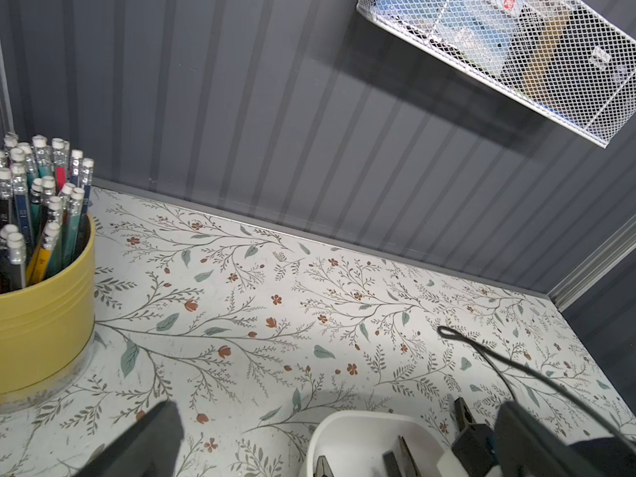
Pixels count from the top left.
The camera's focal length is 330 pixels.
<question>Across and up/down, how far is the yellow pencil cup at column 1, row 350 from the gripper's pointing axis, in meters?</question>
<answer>Left 0.232 meters, down 0.085 meters.</answer>
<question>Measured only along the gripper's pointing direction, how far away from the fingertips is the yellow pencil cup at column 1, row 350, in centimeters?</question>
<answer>Approximately 10.7 centimeters.</answer>
